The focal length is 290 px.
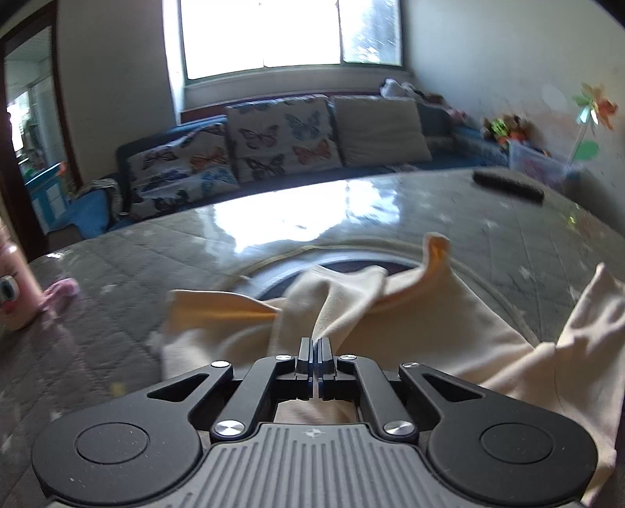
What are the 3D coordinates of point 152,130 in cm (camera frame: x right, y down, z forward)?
(-103.6, -91.2, 146.3)

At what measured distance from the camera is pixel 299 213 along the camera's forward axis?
408mm

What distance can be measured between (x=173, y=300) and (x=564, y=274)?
44.3 cm

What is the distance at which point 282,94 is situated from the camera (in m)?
1.952

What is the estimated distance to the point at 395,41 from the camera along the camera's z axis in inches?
82.95

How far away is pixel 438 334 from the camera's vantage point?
0.216 metres

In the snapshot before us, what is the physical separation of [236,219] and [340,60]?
2.570 meters

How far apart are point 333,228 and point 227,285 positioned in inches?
6.08

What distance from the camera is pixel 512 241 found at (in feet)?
1.065

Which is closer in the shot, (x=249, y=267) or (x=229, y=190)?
(x=249, y=267)

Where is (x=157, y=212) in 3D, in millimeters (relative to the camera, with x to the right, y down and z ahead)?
(-805, -315, 1298)

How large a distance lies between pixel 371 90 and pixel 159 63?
183.0 cm

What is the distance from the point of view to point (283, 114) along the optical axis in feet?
4.837

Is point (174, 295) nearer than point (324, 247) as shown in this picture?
Yes

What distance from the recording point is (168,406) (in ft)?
0.209

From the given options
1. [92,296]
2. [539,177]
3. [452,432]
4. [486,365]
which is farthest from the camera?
[539,177]

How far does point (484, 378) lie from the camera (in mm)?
176

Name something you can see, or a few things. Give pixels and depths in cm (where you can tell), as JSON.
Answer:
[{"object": "pink cloth scrap", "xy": [61, 291]}, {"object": "pink bottle", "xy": [12, 289]}, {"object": "grey quilted table", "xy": [156, 266], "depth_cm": 32.2}, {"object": "cream-coloured garment", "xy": [410, 324], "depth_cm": 22.3}]
